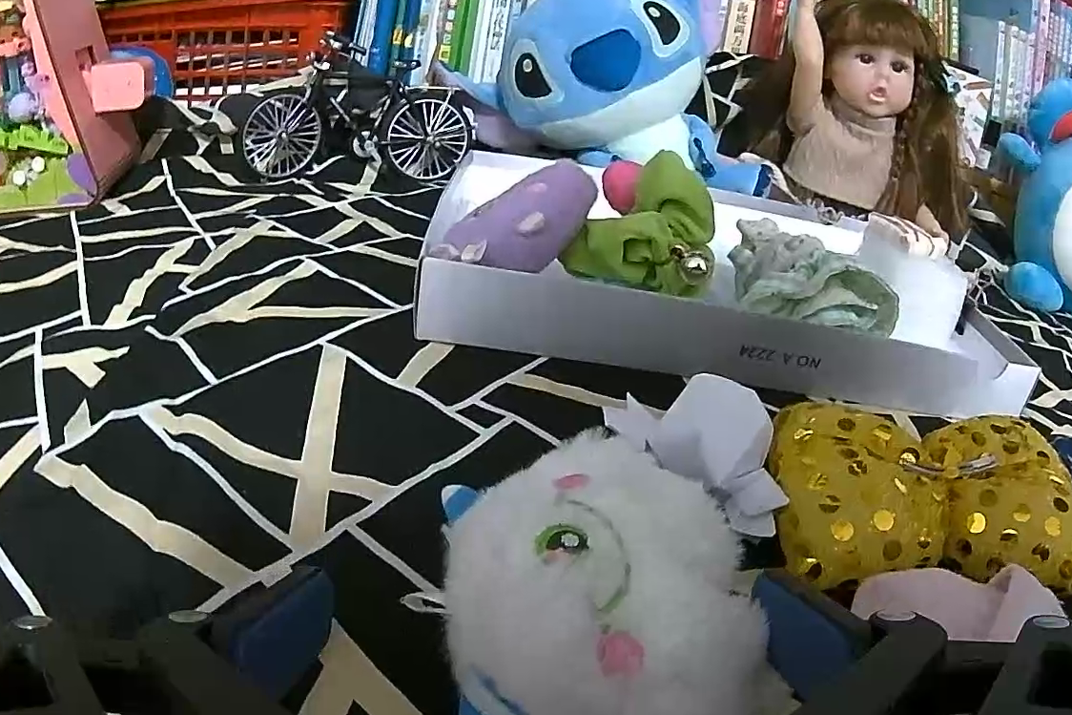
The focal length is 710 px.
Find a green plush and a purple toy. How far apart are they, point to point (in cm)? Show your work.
Green plush: at (653, 247), depth ≈ 27.9 cm
Purple toy: at (531, 221), depth ≈ 26.7 cm
Gap across the image ≈ 4.9 cm
Depth gap = 27.9 - 26.7 = 1.2 cm
Total distance = √(gap across the image² + depth gap²) = √(4.9² + 1.2²) = 5.0 cm
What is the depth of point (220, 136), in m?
0.47
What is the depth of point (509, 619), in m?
0.13
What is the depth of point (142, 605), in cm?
14.6
